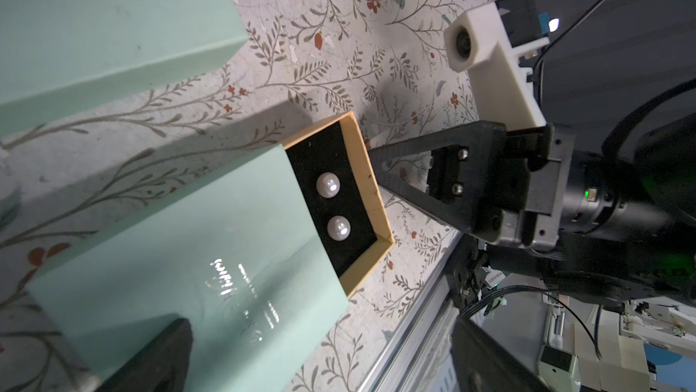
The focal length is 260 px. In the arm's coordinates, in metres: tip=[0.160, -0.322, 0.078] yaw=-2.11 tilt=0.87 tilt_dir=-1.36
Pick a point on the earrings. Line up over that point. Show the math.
Earrings: pixel (328, 185)
Going straight down, the gripper lands at: (276, 308)
Offset right in the picture ≈ 0.047 m
Offset up in the picture ≈ 0.052 m
Picture right, in the arm's axes = (cos(yaw), sin(yaw)) = (cos(-2.11), sin(-2.11)) = (-0.513, -0.858)
Picture up, in the arm's axes = (-sin(yaw), cos(yaw)) = (0.858, -0.513)
Move = offset right · picture right + offset up · picture up = 0.047 · (-0.513, -0.858) + 0.052 · (0.858, -0.513) = (0.021, -0.067) m
Goal = tip + move = (0.160, -0.322) + (0.021, -0.067) = (0.181, -0.389) m
Length of the move = √(0.021² + (-0.067)²) = 0.070 m
Lined up before the move (within 0.02 m)? 0.070 ≥ 0.02, so no
